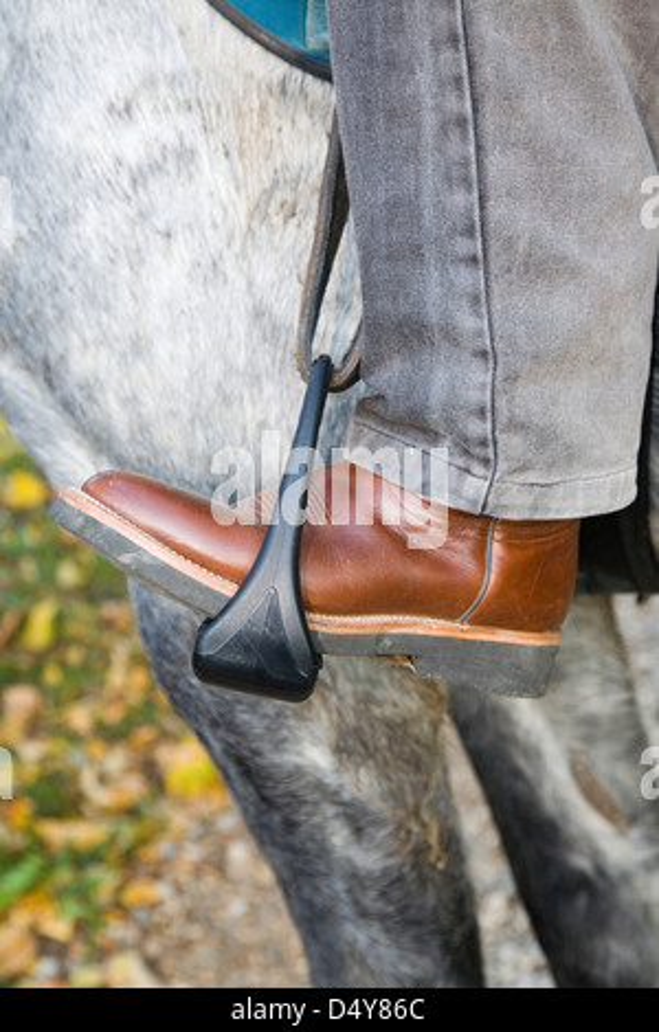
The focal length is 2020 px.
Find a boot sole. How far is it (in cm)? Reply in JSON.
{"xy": [328, 635], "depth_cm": 112.9}
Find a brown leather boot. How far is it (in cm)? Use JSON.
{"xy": [356, 569], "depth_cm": 111.9}
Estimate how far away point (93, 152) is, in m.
1.167
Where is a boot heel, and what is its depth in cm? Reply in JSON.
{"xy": [488, 666], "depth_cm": 114.1}
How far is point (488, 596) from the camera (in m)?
1.124
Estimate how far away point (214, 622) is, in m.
1.110
